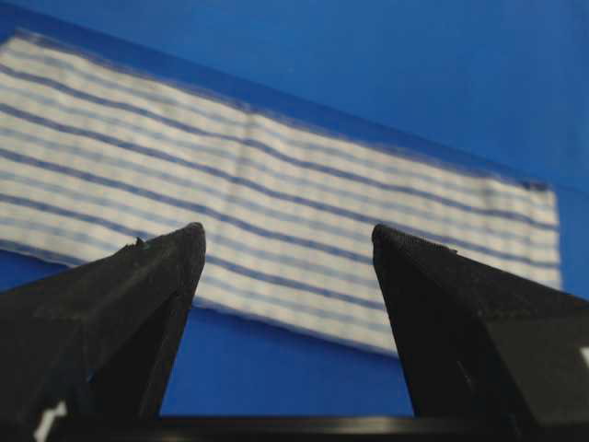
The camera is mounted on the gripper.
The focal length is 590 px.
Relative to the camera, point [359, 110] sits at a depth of forty centimetres.
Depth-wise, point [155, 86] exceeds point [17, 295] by twenty-eight centimetres.
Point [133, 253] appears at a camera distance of thirteen centimetres.
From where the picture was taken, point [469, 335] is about ten centimetres away.
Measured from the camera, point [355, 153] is thirty-eight centimetres away.
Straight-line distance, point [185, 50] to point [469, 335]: thirty-four centimetres.
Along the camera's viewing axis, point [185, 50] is forty centimetres out.
